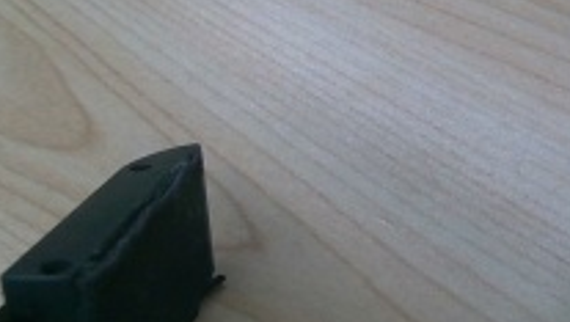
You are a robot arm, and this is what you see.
Compute the norm of the vector from pixel <293, 23> to pixel <475, 147>. Report lengths in cm.
Answer:
4.7
If I'm looking through this camera, how far away is pixel <216, 238>? Report lengths in cm.
Answer:
10.9
Let me know the depth of pixel <293, 23>. Report lengths in cm.
Answer:
12.8
Compute the depth of pixel <414, 188> in camera coordinates. Report lengths in cm.
Answer:
10.7
Given 20 cm, is pixel <475, 147> nearer the camera than that? Write 1 for yes and 0 for no.
Answer:
1
Checking: how far is pixel <6, 152> from my camera right now? Report lengths in cm.
Answer:
12.3
